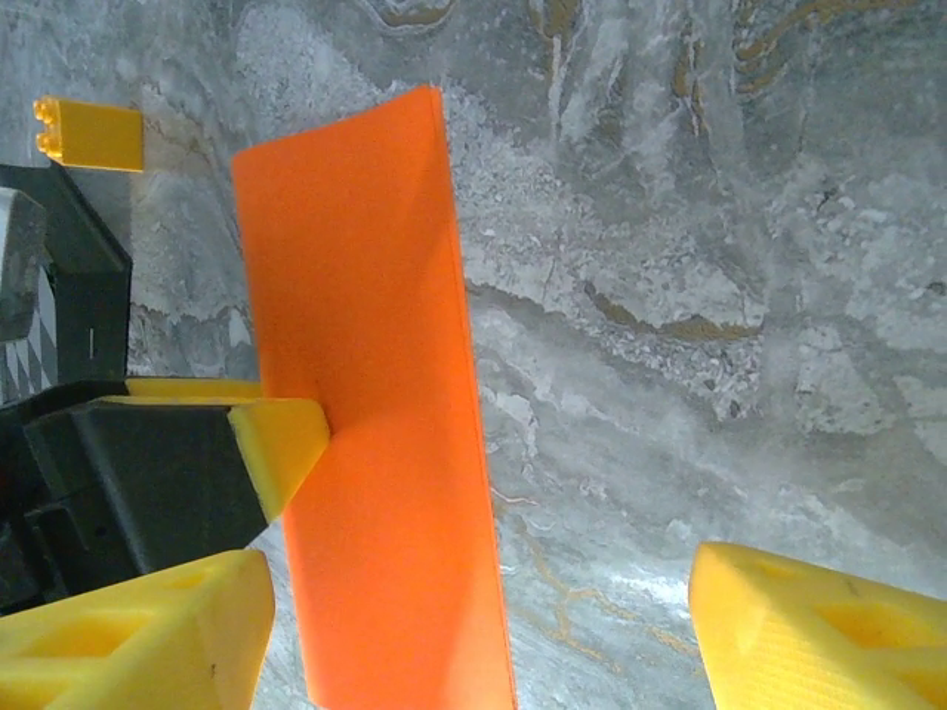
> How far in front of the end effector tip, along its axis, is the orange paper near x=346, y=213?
Around 12.6 centimeters forward.
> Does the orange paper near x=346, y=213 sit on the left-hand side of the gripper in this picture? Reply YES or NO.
YES
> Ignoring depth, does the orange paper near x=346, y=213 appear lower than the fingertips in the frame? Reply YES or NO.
NO.
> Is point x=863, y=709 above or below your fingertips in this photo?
Point x=863, y=709 appears below the fingertips in the photo.
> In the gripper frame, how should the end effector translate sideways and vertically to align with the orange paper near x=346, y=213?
Move the gripper 4.4 centimeters left and 3.2 centimeters up.
